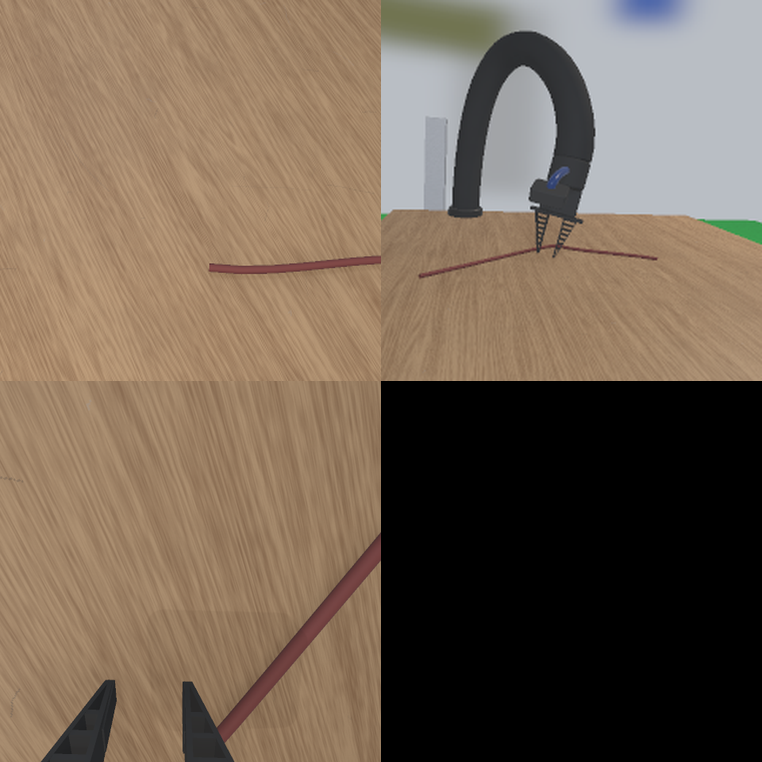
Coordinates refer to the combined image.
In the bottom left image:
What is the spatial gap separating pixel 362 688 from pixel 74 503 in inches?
6.15

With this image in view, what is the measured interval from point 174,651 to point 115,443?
8.3 cm

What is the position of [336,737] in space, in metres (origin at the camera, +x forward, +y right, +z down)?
(0.178, 0.073, 0.084)

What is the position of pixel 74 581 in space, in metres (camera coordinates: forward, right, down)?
(0.123, -0.043, 0.004)

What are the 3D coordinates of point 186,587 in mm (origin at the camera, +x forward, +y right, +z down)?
(134, -2, 6)

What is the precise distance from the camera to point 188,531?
127 millimetres

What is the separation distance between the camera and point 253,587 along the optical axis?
0.140 metres

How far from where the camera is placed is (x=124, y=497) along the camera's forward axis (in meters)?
0.118

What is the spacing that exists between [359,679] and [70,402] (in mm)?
169

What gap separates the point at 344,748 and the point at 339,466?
14.1 centimetres

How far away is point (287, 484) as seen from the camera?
0.426ft

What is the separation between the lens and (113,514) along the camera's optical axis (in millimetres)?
119

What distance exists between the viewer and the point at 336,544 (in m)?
0.142

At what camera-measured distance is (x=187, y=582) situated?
5.24 inches

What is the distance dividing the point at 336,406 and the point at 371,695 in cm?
13.3

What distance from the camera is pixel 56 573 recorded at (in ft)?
0.395

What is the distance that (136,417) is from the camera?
0.363 feet
